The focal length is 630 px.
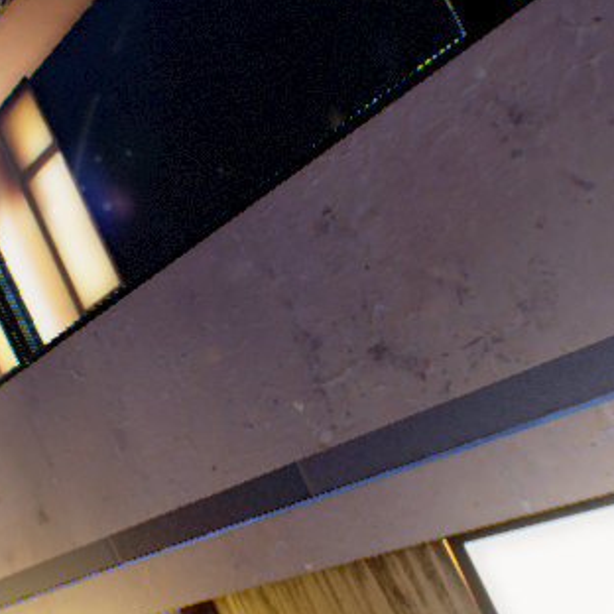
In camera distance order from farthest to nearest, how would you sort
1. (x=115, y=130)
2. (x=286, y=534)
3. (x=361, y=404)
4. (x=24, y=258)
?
(x=24, y=258), (x=115, y=130), (x=286, y=534), (x=361, y=404)

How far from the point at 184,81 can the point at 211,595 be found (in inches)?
97.4

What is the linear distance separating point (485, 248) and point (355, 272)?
1.48 feet

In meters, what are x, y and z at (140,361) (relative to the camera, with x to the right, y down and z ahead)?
(-0.73, 0.24, 2.76)

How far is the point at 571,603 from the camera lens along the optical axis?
2085 mm

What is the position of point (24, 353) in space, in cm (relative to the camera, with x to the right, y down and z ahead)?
(-150, 25, 335)

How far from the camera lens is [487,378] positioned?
6.56 ft

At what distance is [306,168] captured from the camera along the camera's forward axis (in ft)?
7.25

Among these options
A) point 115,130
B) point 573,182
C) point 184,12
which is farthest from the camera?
point 115,130

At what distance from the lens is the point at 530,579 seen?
7.04 feet

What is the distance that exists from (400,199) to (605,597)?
1.47 m

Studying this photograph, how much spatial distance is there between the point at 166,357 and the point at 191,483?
0.57 metres

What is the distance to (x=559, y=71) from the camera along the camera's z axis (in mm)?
1772

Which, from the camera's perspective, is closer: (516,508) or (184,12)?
(516,508)

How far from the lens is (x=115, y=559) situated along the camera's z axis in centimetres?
307

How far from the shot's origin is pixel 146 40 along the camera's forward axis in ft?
10.8

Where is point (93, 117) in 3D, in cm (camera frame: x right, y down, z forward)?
(-119, -105, 357)

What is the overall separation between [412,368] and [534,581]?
0.86m

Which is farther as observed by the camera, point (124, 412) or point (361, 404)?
point (124, 412)

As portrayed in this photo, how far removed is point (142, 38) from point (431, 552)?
2.84 meters

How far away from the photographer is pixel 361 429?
2260 millimetres

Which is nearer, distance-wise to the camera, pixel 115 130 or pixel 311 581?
pixel 311 581

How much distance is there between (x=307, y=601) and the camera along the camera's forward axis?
113 inches
